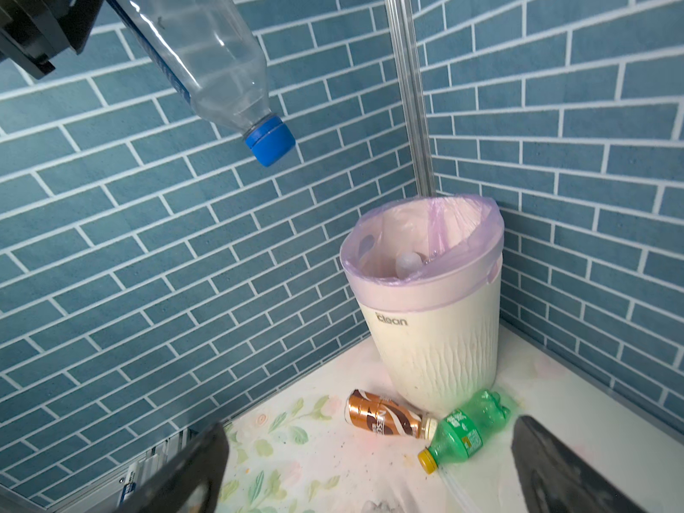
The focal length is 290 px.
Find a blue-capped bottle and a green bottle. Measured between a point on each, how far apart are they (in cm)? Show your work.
Blue-capped bottle: at (195, 36), depth ≈ 16.7 cm
Green bottle: at (475, 421), depth ≈ 45.7 cm
Gap across the image ≈ 44.3 cm
Depth gap = 45.7 − 16.7 = 29.0 cm
Total distance = √(gap across the image² + depth gap²) = √(44.3² + 29.0²) = 52.9 cm
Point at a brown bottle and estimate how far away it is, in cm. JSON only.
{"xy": [375, 414], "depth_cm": 51.6}
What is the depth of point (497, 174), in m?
0.537
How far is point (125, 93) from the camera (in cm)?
43.2
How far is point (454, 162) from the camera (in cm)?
62.7
